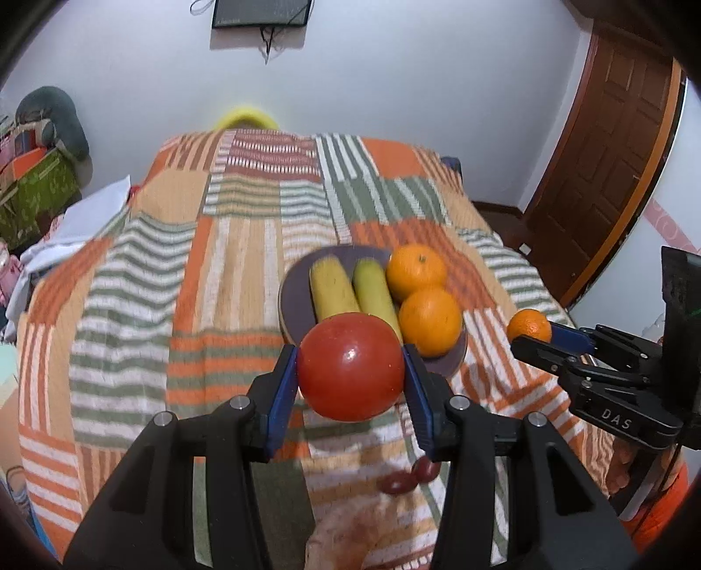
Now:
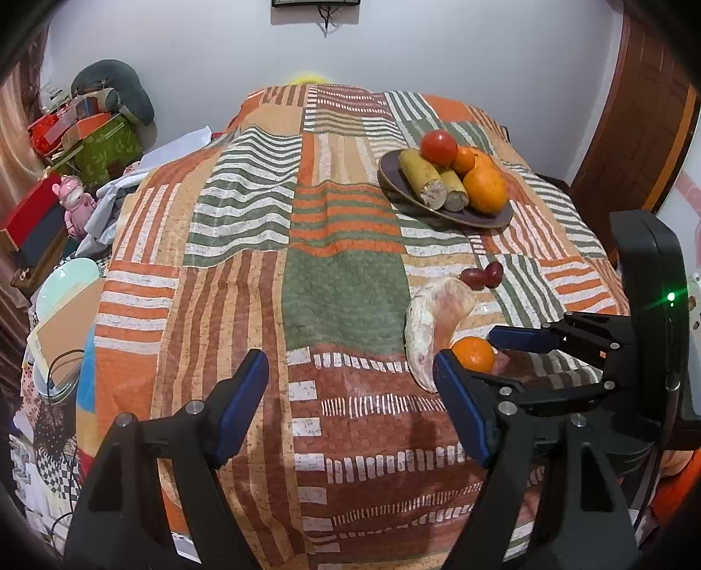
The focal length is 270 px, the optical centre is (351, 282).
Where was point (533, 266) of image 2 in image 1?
hidden
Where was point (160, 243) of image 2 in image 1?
[50, 411]
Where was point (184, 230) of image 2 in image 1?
[66, 400]
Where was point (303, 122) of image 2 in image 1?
[205, 197]
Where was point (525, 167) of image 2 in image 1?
[485, 232]
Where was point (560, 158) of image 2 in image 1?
[513, 182]
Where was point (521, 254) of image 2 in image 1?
hidden
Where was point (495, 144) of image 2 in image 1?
[448, 206]
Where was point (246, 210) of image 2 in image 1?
[117, 381]
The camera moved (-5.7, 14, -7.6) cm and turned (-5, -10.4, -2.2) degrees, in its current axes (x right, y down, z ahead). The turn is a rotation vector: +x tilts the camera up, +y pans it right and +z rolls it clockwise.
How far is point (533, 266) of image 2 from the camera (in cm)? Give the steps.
Same point in image 1: hidden, so can't triangulate
Depth ≈ 27.4 cm
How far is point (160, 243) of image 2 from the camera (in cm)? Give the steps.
Same point in image 1: (50, 411)
Lens distortion: too large to triangulate
Depth ≈ 23.3 cm
